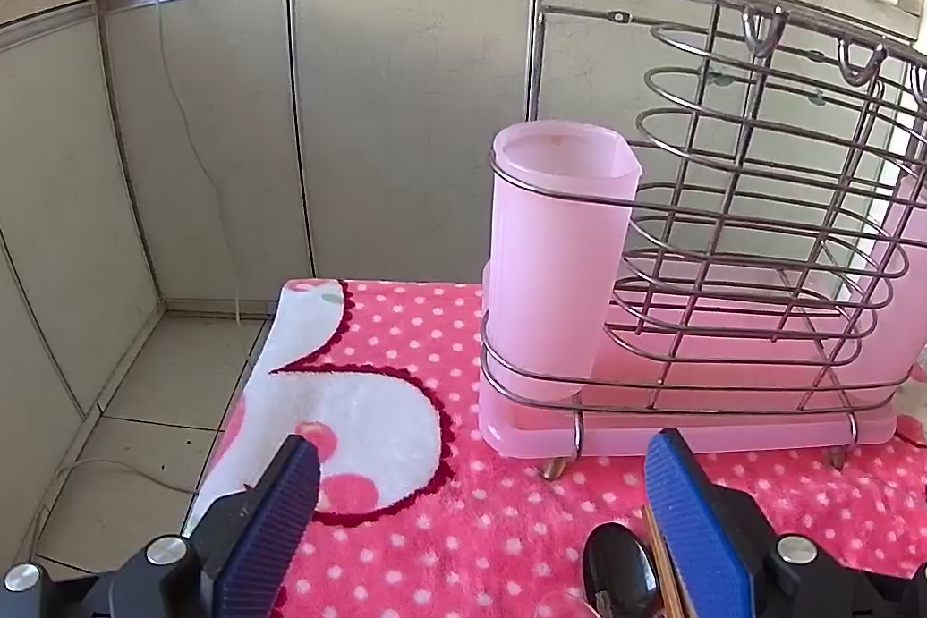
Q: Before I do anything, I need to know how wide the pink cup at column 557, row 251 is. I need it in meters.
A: 0.055 m.
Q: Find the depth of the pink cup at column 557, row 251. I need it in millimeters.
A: 217 mm.
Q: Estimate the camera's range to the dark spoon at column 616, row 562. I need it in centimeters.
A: 23.1 cm.
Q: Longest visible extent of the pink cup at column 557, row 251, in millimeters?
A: 117 mm.
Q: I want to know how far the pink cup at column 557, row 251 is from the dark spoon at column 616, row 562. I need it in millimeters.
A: 147 mm.
